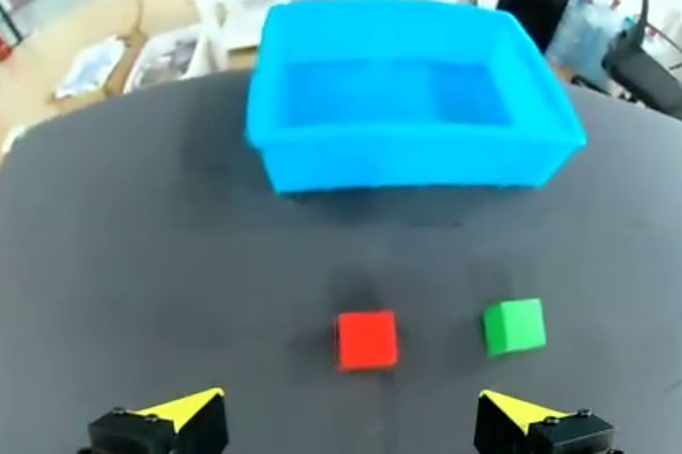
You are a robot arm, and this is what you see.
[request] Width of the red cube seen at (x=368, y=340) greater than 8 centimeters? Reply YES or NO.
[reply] NO
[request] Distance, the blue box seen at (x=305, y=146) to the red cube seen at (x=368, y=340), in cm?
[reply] It comes to 11.9 centimeters.
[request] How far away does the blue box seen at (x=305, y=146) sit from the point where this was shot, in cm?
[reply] Roughly 19.8 centimeters from the viewpoint.
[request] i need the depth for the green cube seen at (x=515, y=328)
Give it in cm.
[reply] Roughly 19.3 centimeters.
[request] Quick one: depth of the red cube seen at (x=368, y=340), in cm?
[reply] Roughly 18.9 centimeters.
